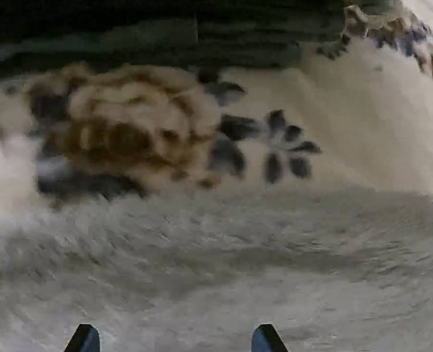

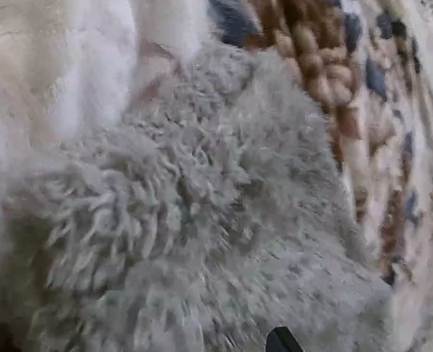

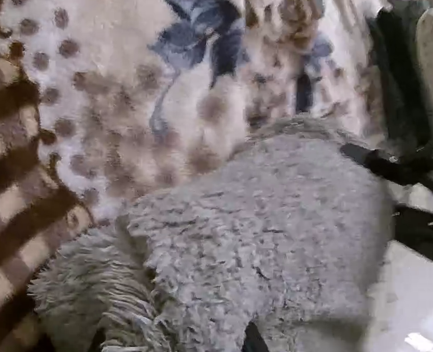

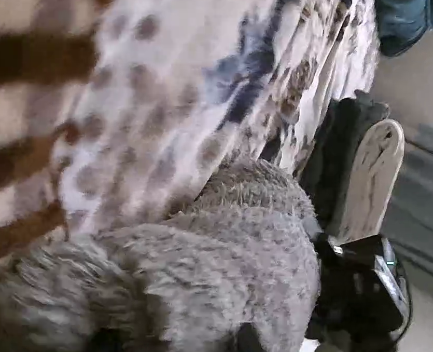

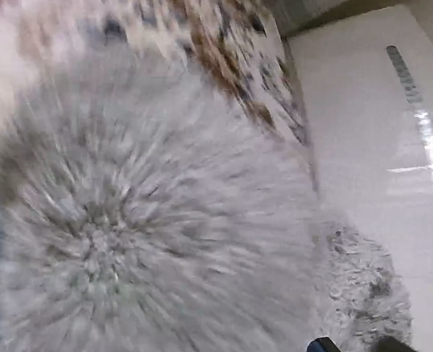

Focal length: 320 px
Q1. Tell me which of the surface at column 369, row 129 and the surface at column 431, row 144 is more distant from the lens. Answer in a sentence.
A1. The surface at column 369, row 129 lies farther out.

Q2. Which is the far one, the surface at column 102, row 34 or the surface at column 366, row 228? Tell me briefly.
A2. The surface at column 366, row 228, I'd say.

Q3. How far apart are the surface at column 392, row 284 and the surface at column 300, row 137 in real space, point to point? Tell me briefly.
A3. Roughly 0.637m.

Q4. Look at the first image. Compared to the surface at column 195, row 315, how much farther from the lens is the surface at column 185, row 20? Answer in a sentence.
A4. I'd say 0.033m.

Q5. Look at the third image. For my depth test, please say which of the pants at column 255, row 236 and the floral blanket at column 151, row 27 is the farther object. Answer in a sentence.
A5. The floral blanket is farther.

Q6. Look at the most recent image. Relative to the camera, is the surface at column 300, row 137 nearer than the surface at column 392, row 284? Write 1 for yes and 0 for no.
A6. 0

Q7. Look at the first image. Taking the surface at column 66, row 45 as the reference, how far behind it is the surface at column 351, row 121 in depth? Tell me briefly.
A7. Roughly 0.037m farther from the camera.

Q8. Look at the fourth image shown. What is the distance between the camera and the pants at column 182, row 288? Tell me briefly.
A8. 0.102m, roughly.

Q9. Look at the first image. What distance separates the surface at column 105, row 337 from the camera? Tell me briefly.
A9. Roughly 0.145m.

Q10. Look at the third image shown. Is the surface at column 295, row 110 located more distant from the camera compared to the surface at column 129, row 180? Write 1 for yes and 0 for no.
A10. 1

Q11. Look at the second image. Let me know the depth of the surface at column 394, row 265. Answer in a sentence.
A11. The camera is 0.308m from the surface at column 394, row 265.

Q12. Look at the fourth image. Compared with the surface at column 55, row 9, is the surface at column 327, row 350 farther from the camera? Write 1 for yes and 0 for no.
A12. 1

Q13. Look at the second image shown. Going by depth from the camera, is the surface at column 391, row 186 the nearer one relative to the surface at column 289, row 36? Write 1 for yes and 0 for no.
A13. 0

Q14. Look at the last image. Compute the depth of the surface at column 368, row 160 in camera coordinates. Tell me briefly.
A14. 0.752m or so.

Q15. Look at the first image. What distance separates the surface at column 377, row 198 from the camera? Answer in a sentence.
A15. I'd say 0.207m.

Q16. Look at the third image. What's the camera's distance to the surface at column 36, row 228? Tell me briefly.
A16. Roughly 0.135m from the viewpoint.

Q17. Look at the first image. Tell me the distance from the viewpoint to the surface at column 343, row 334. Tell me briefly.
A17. Roughly 0.169m from the viewpoint.

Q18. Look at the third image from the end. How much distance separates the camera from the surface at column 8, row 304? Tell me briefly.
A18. Maybe 0.121m.

